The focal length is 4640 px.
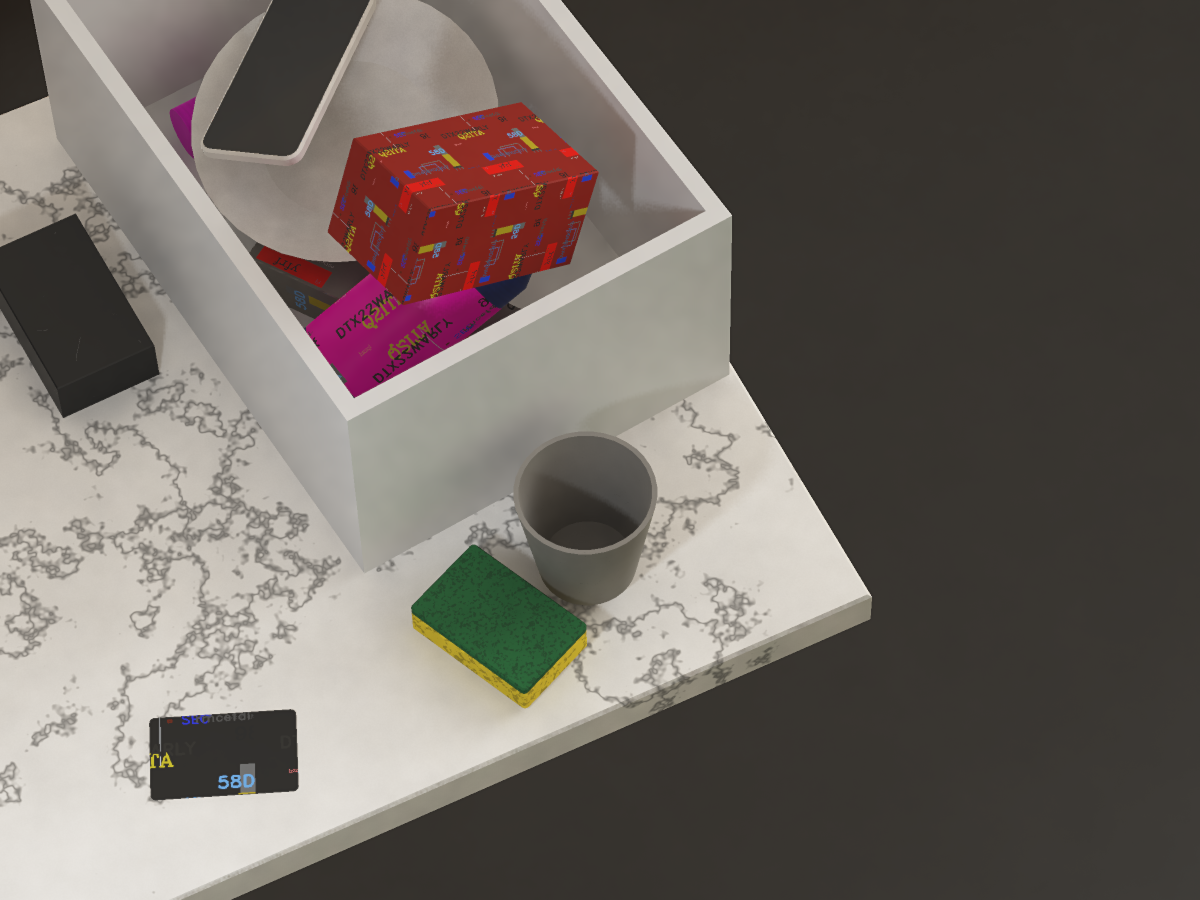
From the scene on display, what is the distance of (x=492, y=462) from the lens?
2.752 m

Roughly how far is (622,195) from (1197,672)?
1.073m

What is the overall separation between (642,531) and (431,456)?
0.431 ft

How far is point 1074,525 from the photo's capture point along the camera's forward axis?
12.459 feet

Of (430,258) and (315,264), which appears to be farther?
(315,264)

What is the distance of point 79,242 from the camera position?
2.854 m

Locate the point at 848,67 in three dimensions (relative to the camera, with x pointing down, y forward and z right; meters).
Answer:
(-0.334, 4.047, 0.217)

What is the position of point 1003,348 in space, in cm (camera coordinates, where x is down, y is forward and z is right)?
(-8.5, 389.0, 33.8)

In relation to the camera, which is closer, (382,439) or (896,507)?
(382,439)

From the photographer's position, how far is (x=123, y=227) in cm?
289.1

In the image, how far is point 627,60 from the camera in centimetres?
405.4

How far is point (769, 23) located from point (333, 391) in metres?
1.512

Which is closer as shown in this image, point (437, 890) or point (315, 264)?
point (315, 264)

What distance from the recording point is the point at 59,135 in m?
2.926

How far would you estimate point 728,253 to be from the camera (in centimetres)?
272.3

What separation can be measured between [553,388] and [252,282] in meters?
0.191

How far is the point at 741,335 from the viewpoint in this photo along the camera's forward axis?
390.0 centimetres

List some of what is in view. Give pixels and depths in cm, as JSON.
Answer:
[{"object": "cup", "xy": [586, 513], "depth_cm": 277.2}, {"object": "box", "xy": [72, 317], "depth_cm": 282.5}]
